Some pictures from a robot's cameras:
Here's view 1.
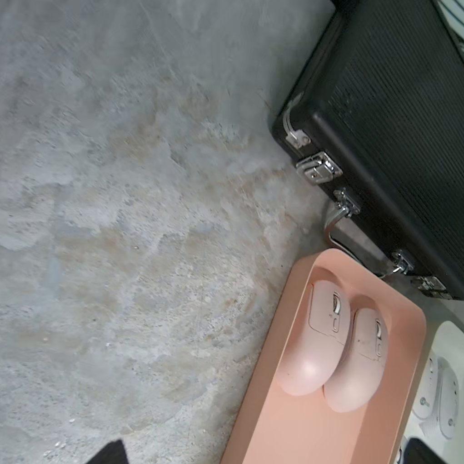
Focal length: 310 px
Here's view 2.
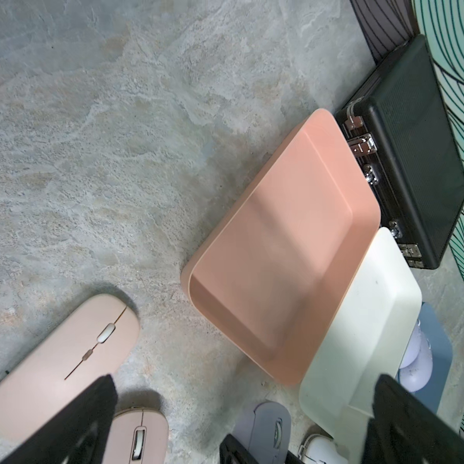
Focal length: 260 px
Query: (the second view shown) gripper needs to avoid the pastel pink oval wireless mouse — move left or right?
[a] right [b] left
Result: a
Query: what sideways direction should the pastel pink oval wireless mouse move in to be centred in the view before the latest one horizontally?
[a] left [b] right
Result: a
